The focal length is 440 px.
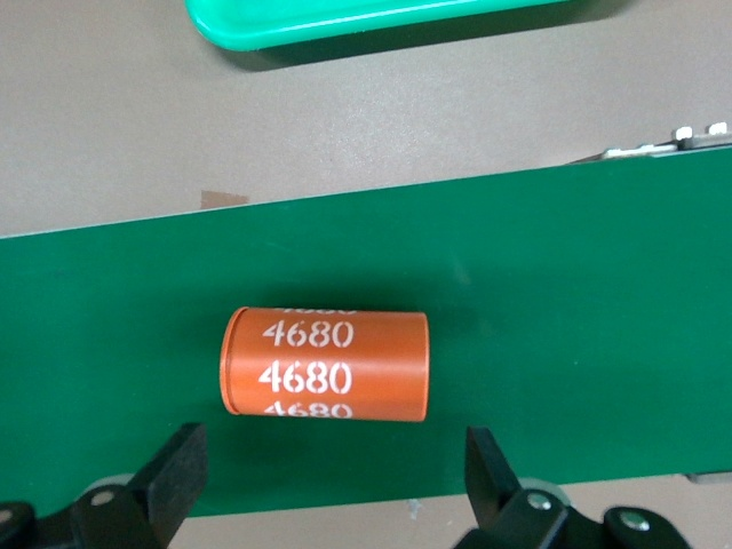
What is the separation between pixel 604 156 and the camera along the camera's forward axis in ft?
0.66

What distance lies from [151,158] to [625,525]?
11.11 inches

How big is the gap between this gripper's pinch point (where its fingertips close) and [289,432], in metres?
0.06

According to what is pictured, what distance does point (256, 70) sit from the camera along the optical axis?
10.06 inches

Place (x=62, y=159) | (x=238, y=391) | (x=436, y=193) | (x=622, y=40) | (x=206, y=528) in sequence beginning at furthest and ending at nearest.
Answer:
1. (x=206, y=528)
2. (x=62, y=159)
3. (x=622, y=40)
4. (x=436, y=193)
5. (x=238, y=391)

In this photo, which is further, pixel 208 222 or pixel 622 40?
pixel 622 40

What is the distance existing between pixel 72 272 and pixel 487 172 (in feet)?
0.73

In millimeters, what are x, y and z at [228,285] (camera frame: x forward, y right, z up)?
(202, -64, -4)

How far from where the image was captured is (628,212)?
7.53 inches

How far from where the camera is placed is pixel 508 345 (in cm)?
20.1

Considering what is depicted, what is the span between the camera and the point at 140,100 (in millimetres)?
261

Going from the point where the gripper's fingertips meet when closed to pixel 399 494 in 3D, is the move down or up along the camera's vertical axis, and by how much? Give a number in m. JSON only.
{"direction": "down", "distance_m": 0.045}

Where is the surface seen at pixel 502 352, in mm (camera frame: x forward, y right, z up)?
(201, 61, -35)

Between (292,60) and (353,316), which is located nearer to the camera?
(353,316)

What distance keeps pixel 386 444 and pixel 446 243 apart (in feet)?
0.32

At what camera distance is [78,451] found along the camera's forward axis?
8.50 inches

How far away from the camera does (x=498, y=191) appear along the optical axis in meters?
0.19

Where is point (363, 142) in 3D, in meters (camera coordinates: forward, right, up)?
(0.259, -0.003, 0.079)

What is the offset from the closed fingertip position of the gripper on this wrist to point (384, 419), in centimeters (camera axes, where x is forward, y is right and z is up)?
(-0.1, 1.7, 0.7)

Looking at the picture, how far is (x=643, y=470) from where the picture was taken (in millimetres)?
206

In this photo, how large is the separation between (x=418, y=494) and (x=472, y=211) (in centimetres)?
13.6

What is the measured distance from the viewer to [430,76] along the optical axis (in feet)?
0.83

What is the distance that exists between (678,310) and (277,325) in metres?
0.18

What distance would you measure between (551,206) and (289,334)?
0.407 feet

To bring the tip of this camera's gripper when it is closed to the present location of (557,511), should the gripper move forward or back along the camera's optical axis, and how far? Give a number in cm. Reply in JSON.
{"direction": "back", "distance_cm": 6.4}

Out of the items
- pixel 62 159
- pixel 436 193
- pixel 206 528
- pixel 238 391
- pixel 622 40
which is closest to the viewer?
pixel 238 391

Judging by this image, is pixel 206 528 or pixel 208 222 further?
pixel 206 528
